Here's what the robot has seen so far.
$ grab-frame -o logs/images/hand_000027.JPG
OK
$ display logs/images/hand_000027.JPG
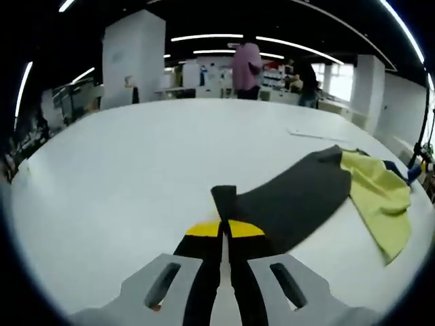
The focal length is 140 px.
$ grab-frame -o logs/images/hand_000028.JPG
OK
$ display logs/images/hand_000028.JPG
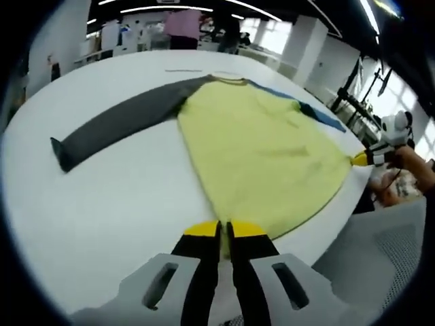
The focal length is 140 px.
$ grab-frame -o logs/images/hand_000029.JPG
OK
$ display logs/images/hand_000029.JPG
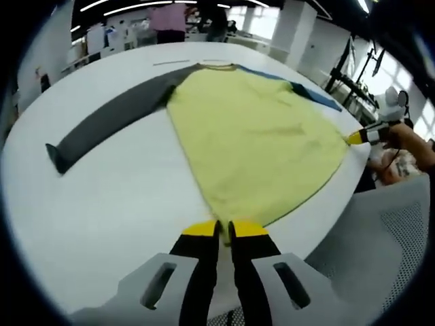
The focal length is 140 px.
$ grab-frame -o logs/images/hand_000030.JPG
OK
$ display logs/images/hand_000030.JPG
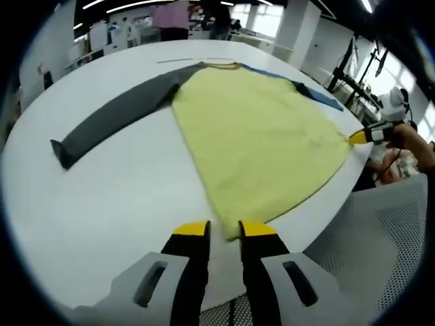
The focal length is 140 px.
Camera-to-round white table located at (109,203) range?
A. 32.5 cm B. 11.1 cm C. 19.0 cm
B
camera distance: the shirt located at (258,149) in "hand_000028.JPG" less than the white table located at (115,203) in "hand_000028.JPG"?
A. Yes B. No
B
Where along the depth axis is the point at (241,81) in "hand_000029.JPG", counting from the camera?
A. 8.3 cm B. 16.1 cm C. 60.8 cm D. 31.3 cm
D
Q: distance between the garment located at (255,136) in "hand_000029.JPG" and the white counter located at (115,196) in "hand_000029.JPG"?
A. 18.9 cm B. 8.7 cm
A
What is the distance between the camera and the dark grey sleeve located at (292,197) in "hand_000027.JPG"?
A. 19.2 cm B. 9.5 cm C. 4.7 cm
A
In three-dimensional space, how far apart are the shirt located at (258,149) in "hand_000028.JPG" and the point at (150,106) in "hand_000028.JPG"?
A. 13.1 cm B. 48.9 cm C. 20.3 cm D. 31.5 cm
C
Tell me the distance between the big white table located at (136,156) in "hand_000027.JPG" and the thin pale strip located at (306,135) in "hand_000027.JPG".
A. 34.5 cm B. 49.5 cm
B
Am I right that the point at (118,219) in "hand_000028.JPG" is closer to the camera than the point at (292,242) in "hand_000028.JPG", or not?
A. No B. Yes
B
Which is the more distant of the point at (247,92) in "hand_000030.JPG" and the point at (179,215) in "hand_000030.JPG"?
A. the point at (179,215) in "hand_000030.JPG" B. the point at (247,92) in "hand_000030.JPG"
B
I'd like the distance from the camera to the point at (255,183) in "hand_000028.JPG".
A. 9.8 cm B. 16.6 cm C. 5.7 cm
B
